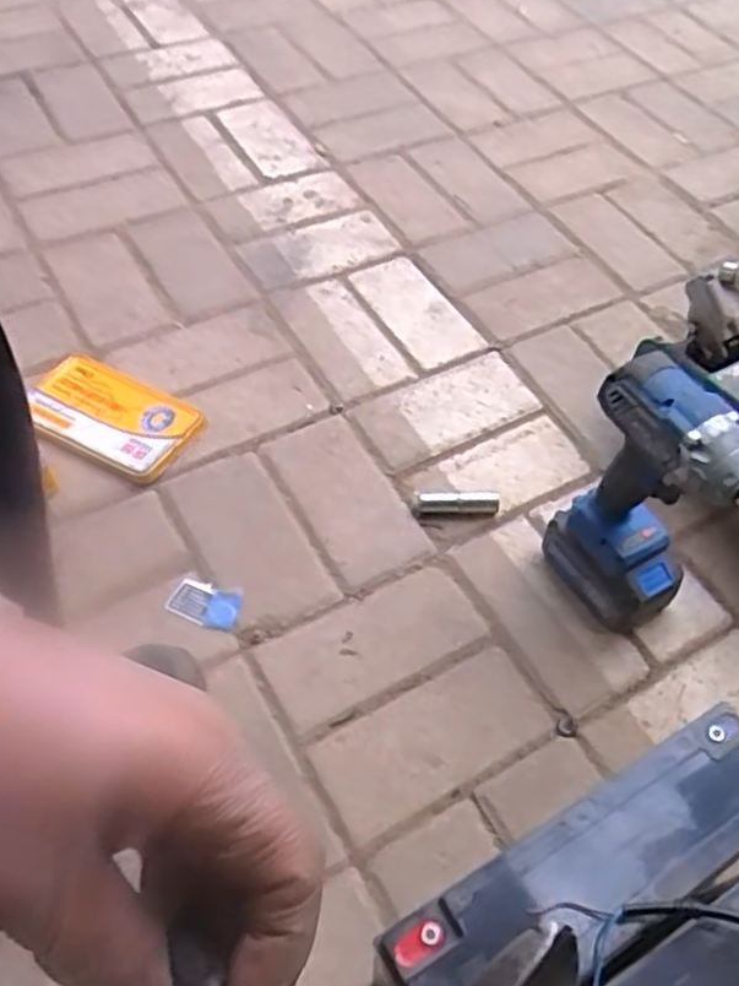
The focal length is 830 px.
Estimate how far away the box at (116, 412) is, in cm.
82.2
